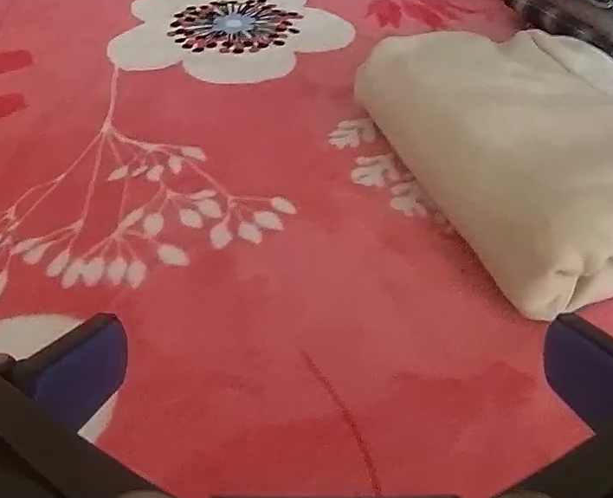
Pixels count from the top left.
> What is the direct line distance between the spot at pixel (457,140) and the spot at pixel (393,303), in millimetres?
~100 mm.
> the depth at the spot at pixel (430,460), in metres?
~0.256 m.
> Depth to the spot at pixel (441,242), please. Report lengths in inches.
~14.1 in.
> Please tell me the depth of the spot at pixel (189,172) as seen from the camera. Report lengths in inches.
~16.1 in.
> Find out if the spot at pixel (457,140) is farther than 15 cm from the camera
Yes.
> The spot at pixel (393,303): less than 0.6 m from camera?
Yes.
